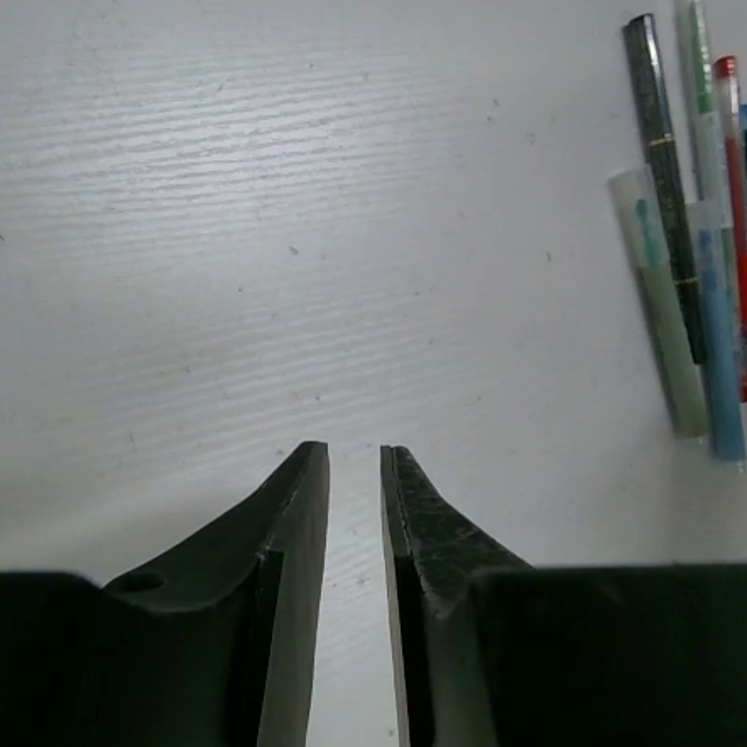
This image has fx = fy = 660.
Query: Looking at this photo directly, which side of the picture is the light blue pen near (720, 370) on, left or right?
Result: Right.
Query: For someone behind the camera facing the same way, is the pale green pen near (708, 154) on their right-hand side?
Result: Yes.
